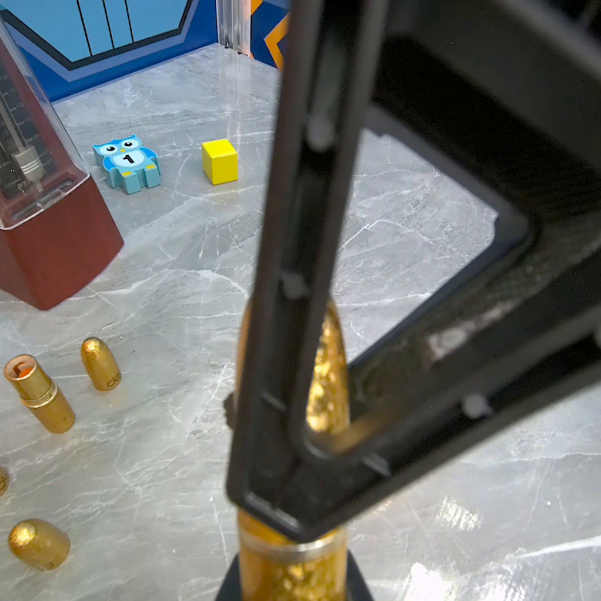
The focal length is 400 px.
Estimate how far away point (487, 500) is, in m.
0.258
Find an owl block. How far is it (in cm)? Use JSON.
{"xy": [128, 163], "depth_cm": 40.0}
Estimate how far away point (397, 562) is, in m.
0.231
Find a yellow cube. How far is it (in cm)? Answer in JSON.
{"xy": [219, 153], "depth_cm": 40.8}
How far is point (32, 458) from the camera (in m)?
0.245
